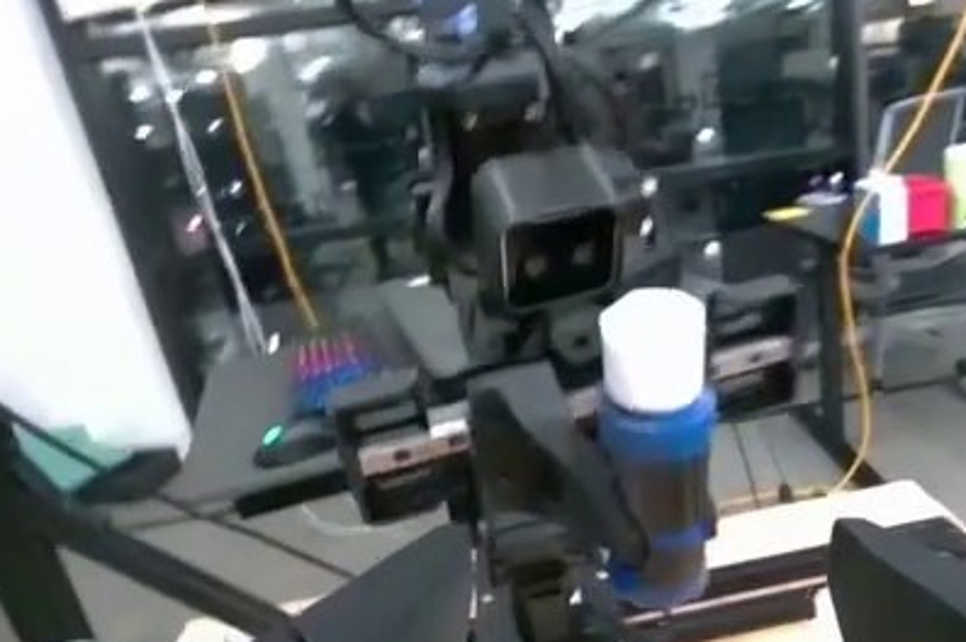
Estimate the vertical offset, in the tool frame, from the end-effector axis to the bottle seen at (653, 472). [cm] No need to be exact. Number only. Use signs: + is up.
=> -4
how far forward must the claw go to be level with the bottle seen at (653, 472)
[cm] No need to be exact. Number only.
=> 11
